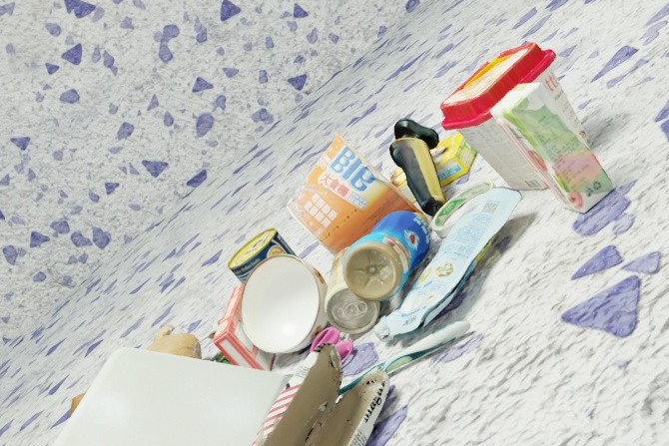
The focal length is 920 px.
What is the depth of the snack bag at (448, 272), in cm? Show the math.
Endpoints: (505, 187), (397, 338)
Actual span ≈ 18.2 cm
Span in pixels = √((505 − 397)² + (338 − 187)²) = 186 px
Depth = focal length × actual span / span in pixels = 920 × 18.2 / 186 = 90.0 cm
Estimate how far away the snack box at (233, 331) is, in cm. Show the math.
Endpoints: (236, 285), (271, 369)
Actual span ≈ 11.0 cm
Span in pixels = √((271 − 236)² + (369 − 285)²) = 91 px
Depth = focal length × actual span / span in pixels = 920 × 11.0 / 91 = 111.2 cm
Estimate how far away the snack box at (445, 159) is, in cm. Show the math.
Endpoints: (400, 191), (472, 147)
Actual span ≈ 11.4 cm
Span in pixels = √((472 − 400)² + (191 − 147)²) = 84 px
Depth = focal length × actual span / span in pixels = 920 × 11.4 / 84 = 124.9 cm
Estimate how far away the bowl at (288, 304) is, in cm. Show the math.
Endpoints: (283, 254), (283, 354)
Actual span ≈ 11.5 cm
Span in pixels = 354 − 254 = 100 px
Depth = focal length × actual span / span in pixels = 920 × 11.5 / 100 = 105.8 cm
